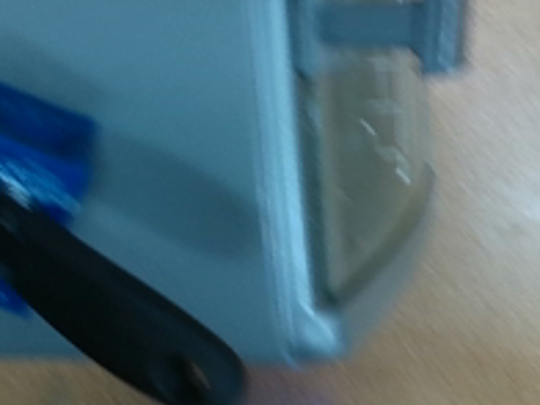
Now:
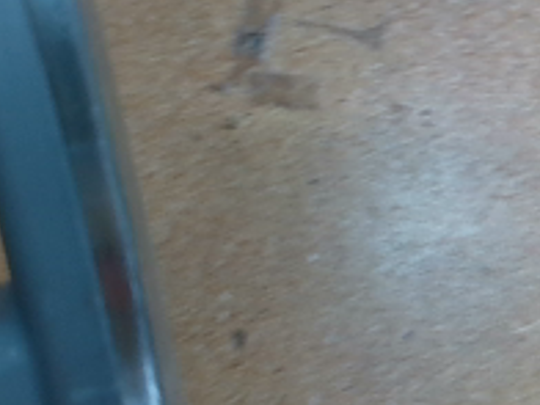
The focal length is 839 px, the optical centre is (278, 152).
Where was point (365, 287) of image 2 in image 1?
out of view
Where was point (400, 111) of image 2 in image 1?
out of view
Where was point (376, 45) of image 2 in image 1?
out of view
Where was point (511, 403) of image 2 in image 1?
out of view
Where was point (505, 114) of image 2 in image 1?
out of view
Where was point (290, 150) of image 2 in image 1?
out of view
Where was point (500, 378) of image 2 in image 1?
out of view
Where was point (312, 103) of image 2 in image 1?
out of view
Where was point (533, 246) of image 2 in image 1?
out of view
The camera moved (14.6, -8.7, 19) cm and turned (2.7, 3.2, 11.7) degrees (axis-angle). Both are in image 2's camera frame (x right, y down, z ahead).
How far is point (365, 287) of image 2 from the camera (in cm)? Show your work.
Same point in image 1: out of view, so can't triangulate
Depth ≈ 29.0 cm
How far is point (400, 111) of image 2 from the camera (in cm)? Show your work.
Same point in image 1: out of view, so can't triangulate
Depth ≈ 27.6 cm
